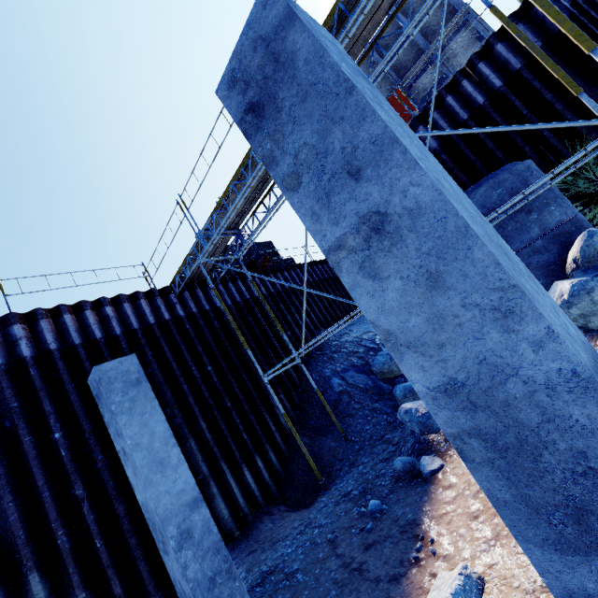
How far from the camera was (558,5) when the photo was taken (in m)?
7.10

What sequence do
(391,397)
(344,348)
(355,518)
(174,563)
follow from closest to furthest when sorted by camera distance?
(174,563) → (355,518) → (391,397) → (344,348)

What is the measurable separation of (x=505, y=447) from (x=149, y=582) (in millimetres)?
8379

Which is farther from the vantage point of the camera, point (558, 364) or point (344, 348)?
point (344, 348)

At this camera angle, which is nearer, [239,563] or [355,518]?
[355,518]

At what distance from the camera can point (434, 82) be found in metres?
5.64

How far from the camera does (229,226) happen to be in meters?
9.31

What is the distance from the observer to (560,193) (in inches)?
247

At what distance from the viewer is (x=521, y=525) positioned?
1248 mm

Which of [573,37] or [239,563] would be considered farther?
[239,563]

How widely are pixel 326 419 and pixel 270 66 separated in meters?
10.2

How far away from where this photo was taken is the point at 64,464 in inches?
255

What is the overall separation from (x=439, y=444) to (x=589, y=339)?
9.65 ft

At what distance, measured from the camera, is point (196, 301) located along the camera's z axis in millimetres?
10898

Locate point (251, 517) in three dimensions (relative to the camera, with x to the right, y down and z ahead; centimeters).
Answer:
(-128, 592, 812)

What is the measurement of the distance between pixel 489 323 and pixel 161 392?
29.6ft

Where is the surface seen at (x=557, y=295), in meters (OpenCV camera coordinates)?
(3.32, -0.04, 3.84)

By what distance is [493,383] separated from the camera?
121 centimetres

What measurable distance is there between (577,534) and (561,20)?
5101 millimetres

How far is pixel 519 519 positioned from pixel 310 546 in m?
5.55

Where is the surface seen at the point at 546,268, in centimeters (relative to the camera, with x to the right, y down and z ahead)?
(475, -58, 575)

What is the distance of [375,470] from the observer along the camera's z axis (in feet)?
21.7

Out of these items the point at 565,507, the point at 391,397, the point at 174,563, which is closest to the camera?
the point at 565,507
